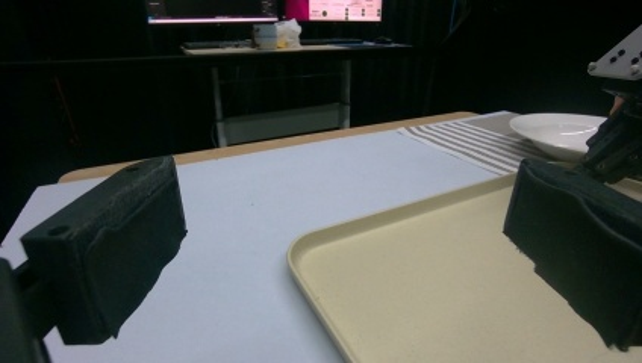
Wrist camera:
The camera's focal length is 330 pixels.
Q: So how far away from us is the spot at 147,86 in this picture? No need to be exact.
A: 1555 mm from the camera.
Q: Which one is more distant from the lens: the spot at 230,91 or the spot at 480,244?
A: The spot at 230,91 is further away.
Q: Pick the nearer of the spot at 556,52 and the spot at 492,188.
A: I'd say the spot at 492,188.
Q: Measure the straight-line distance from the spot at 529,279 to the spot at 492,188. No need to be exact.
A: They're about 144 mm apart.
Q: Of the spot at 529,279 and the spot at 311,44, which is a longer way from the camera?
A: The spot at 311,44, it's more distant.
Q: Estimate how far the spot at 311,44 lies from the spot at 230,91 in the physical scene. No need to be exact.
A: It's about 471 mm.
